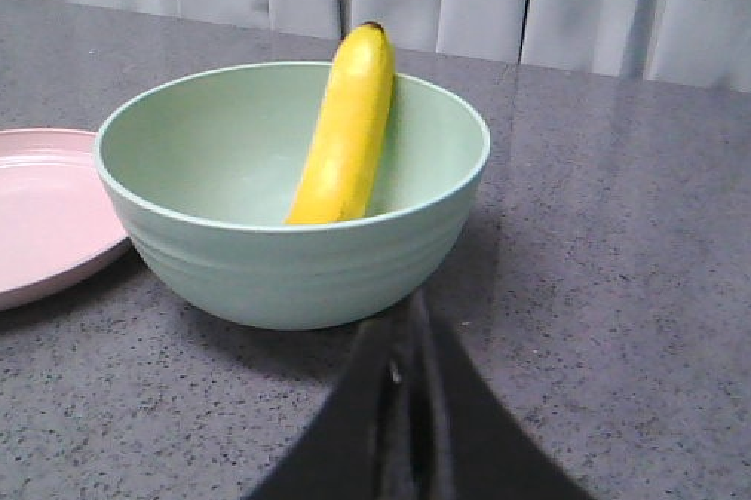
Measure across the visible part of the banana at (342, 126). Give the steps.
Actual size: about 3.9 cm
Opposite edges: (317, 119), (383, 138)
Size in pixels = sqrt((383 - 317)^2 + (138 - 119)^2) = 69 px
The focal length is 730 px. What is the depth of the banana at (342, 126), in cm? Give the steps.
Distance from the camera = focal length * actual size / size in pixels = 730 * 3.9 / 69 = 41.3 cm
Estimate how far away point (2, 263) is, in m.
0.421
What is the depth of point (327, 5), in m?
0.801
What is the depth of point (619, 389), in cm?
35.7
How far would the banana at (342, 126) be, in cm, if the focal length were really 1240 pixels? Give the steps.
Distance from the camera = focal length * actual size / size in pixels = 1240 * 3.9 / 69 = 70.1 cm
